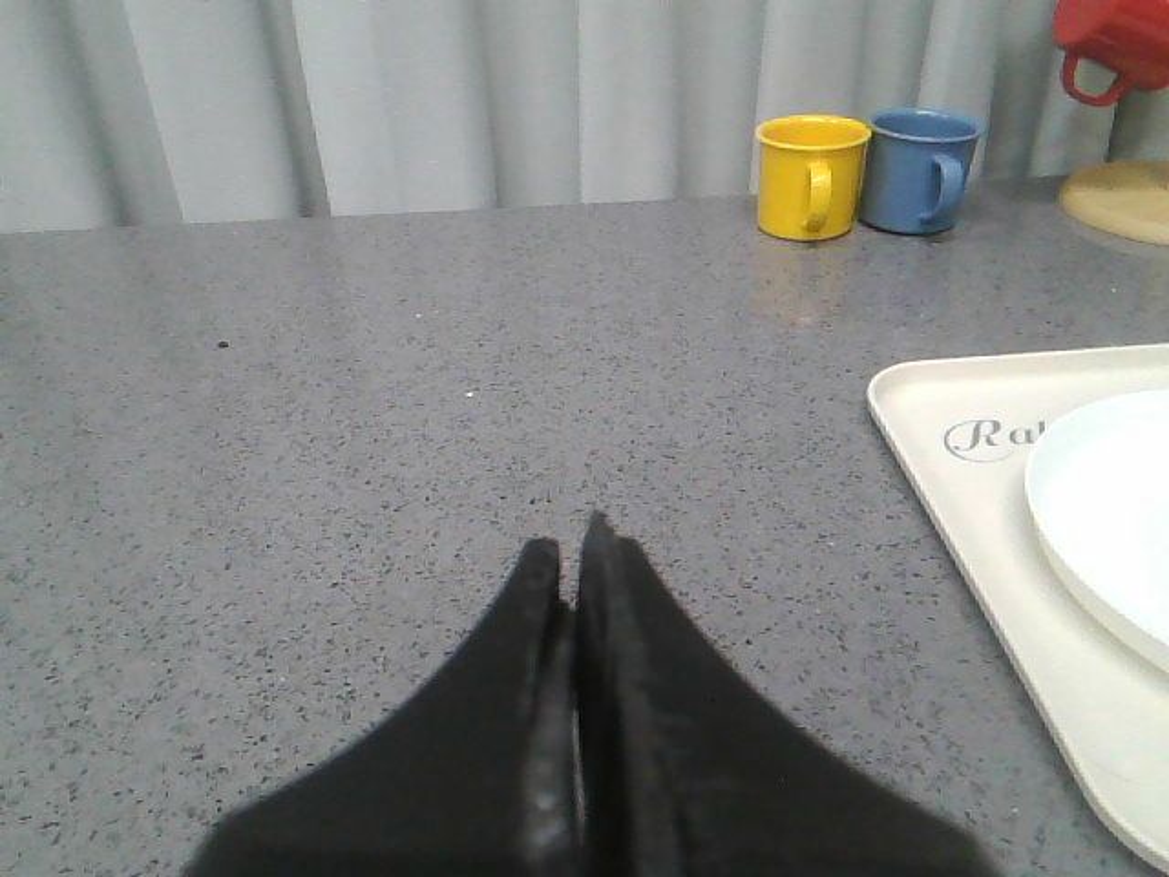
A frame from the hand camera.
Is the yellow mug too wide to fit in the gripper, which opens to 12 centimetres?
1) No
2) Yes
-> 1) No
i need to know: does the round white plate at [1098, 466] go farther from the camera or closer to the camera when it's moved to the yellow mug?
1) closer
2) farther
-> 2) farther
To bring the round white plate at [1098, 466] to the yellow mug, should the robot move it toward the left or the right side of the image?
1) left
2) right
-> 1) left
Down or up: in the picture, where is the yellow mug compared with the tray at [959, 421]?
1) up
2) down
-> 1) up
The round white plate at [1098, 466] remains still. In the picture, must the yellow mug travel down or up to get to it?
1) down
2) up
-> 1) down
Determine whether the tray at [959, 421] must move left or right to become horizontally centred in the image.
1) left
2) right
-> 1) left
